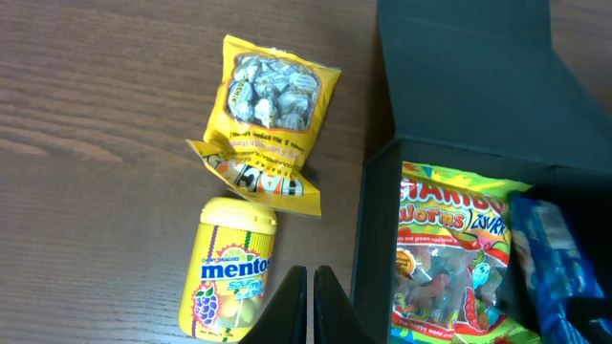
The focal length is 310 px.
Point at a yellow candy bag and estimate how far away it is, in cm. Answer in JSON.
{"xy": [277, 86], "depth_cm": 26.3}
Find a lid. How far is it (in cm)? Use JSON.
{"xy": [239, 214], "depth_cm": 21.3}
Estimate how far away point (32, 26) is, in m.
0.281
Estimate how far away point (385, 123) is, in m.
0.302
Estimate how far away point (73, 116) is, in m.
0.269
